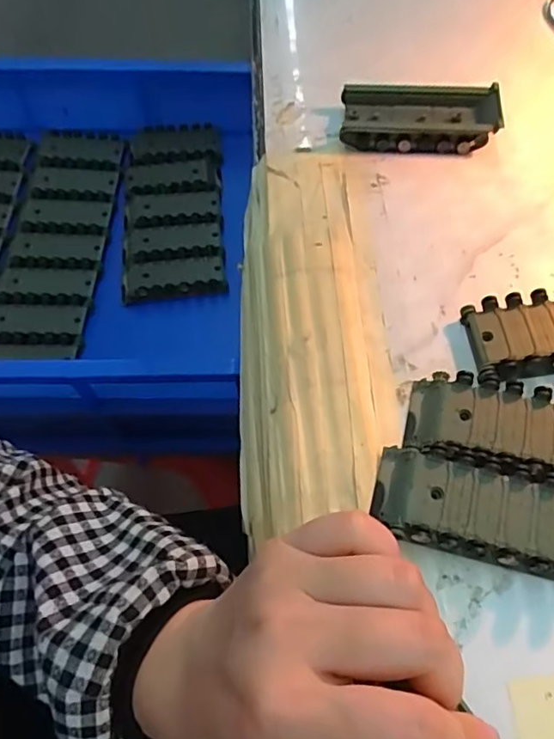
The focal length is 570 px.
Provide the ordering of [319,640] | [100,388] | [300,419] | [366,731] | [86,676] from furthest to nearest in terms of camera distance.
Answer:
1. [100,388]
2. [300,419]
3. [86,676]
4. [319,640]
5. [366,731]

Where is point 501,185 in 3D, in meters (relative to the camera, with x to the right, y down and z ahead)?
(0.139, -0.113, 0.356)

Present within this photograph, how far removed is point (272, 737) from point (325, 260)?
0.799 ft

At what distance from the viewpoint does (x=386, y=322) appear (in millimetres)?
308

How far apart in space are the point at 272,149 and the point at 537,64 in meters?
0.20

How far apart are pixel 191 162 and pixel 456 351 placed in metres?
0.43

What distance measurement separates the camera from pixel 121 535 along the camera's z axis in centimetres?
25.3

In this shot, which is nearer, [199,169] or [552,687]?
[552,687]

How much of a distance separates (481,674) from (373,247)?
23.2cm

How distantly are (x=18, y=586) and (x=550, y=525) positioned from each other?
22.8 centimetres

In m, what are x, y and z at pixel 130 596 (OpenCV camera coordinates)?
(-0.053, 0.084, 0.207)

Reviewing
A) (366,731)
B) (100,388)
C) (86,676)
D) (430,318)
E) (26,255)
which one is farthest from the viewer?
(26,255)

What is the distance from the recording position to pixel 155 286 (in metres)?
0.55

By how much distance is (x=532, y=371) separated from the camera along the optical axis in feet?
0.91

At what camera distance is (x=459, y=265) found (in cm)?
32.6

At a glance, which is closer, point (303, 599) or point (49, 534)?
point (303, 599)

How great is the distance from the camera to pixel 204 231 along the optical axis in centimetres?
58.4

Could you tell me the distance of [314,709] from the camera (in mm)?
142

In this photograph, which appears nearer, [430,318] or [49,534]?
[49,534]

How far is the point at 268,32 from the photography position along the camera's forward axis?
0.45 m

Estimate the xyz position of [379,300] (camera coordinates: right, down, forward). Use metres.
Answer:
(0.057, -0.037, 0.315)

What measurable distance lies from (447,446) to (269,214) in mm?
184

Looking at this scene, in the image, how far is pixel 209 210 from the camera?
23.53 inches
